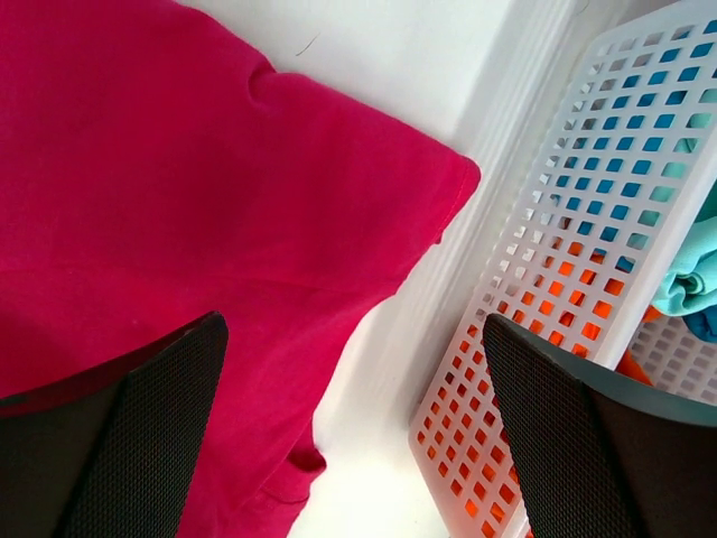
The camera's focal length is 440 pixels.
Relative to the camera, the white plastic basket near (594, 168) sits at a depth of 8.5 in.
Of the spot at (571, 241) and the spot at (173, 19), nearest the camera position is the spot at (173, 19).
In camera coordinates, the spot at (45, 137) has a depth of 5.6 in.
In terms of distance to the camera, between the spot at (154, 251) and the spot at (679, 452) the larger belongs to the spot at (154, 251).
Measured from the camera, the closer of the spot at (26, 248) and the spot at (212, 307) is the spot at (26, 248).
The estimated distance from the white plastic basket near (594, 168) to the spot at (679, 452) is 7.5 in.
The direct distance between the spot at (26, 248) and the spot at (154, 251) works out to 1.6 in.
